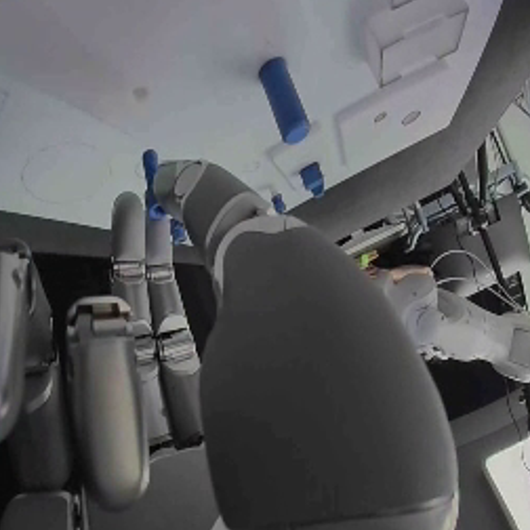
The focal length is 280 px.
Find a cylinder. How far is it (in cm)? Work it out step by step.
Location: (276, 80)
Opposite edges: (269, 61), (300, 141)
Apparent size = sqrt((300 - 269)**2 + (141 - 61)**2) = 86 px
True size ~ 4.1 cm
Distance = focal length * true size / apparent size = 280 * 4.1 / 86 = 13.3 cm
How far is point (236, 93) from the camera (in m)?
0.154
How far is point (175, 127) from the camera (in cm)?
16.6
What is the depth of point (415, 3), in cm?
11.1
